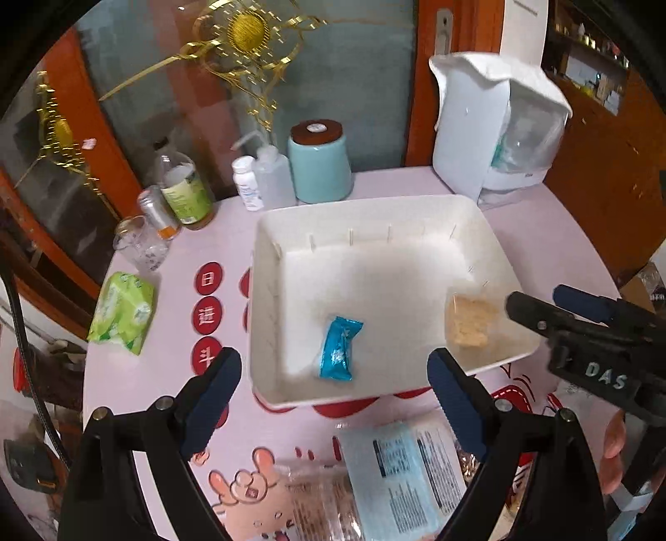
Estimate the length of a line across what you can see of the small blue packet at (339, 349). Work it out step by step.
Actual size ≈ 7.5 cm
Edges: (334, 379), (346, 319)
Size in pixels = √((346 − 334)² + (379 − 319)²) = 61 px
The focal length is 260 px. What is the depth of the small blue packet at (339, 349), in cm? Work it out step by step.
Distance from the camera = focal length × actual size / size in pixels = 260 × 7.5 / 61 = 32.0 cm
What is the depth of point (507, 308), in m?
0.136
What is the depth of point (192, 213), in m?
0.412
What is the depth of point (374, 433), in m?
0.233
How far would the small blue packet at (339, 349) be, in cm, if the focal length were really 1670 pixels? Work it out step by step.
Distance from the camera = focal length × actual size / size in pixels = 1670 × 7.5 / 61 = 205.3 cm
